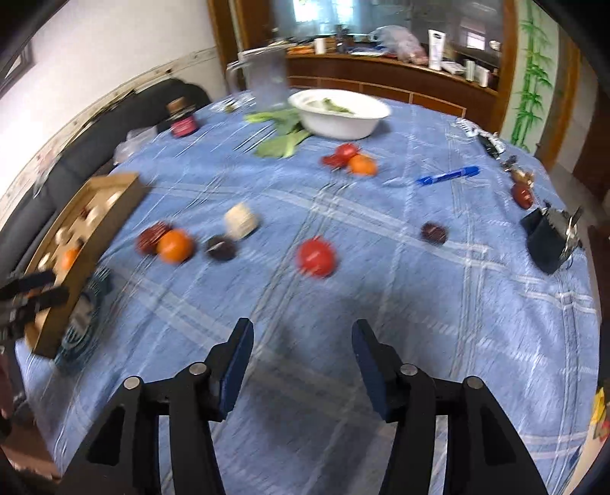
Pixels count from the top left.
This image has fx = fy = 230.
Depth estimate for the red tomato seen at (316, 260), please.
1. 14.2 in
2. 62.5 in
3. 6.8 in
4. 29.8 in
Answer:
3
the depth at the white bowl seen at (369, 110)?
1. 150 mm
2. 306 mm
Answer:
2
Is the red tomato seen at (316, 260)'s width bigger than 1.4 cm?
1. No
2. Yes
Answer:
2
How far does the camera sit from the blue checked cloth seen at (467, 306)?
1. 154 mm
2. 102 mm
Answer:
1
